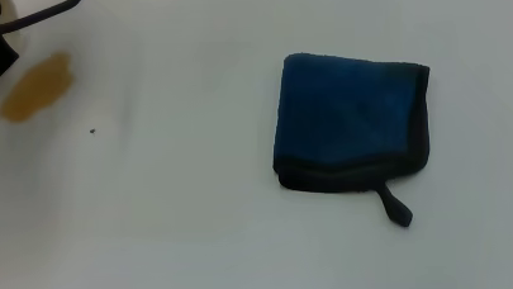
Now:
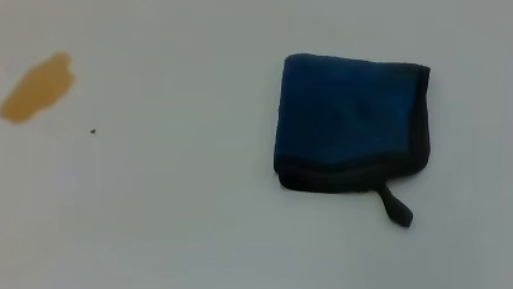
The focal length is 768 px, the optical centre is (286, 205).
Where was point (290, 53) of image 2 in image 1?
[290, 53]
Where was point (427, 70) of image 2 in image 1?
[427, 69]
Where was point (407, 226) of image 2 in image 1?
[406, 226]
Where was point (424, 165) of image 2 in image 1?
[424, 165]
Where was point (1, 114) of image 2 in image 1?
[2, 114]
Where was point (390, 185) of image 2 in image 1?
[390, 185]
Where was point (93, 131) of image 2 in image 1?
[92, 131]
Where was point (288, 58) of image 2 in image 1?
[287, 58]
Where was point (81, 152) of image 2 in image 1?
[81, 152]
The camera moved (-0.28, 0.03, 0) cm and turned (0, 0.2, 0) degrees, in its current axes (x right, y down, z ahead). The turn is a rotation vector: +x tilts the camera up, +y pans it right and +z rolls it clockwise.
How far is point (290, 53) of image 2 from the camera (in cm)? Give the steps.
In image 1: (290, 53)
Lens distortion: small
Corrected for the turn = (290, 53) rotated by (0, -0.2, 0) degrees = (287, 53)
Shift in x = 287 − 290 = -3 px, too small to triangulate
Depth by eye ≈ 64.1 cm
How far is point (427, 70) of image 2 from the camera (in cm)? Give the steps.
In image 1: (427, 69)
Lens distortion: small
Corrected for the turn = (427, 69) rotated by (0, -0.2, 0) degrees = (424, 69)
Shift in x = 424 − 427 = -3 px, too small to triangulate
Depth by eye ≈ 61.1 cm
